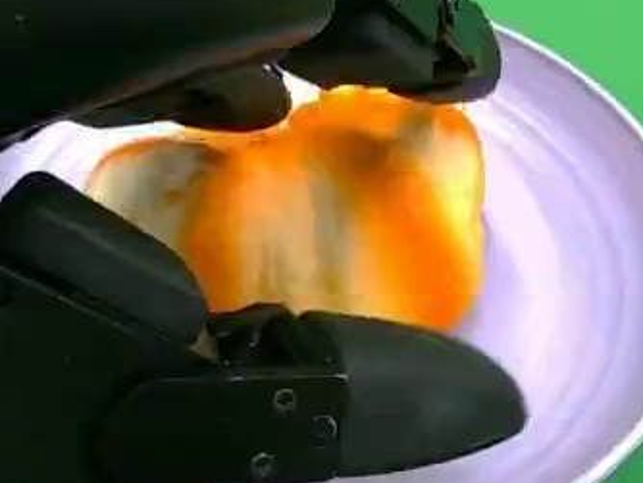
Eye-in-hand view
Question: Is the separation between the surface at (14, 24) and the camera under 10 cm? (yes/no)
Answer: yes

Question: How far back from the lens is the surface at (532, 102), in cm? Leave out the unit.
Answer: 24.1

Question: How far is the surface at (370, 164) from me, looking through this camera, in cm? Leave out the unit.
Answer: 16.6

Question: How do the surface at (632, 310) and the surface at (131, 383) compare, which is closer to the camera?
Answer: surface at (131, 383)

Question: So how far away from us is the surface at (547, 306) in this picture, in cm? Leave out the unit.
Answer: 20.2

